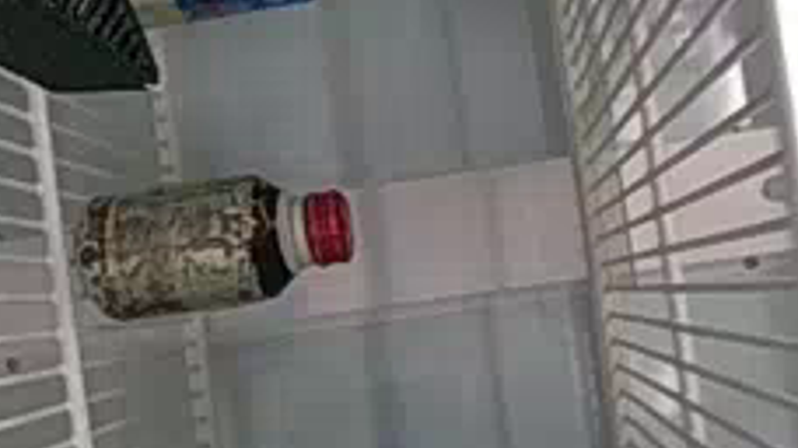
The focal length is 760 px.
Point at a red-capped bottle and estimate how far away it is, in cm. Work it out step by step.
Pixel: (201, 246)
Opposite edges: (77, 262), (352, 228)
Size in pixels = √((352 - 77)² + (262 - 228)²) = 277 px
Actual size ≈ 13.2 cm
Distance from the camera = focal length · actual size / size in pixels = 760 · 13.2 / 277 = 36.2 cm
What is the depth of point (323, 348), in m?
0.540
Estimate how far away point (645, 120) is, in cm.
33.7
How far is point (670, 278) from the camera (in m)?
0.334
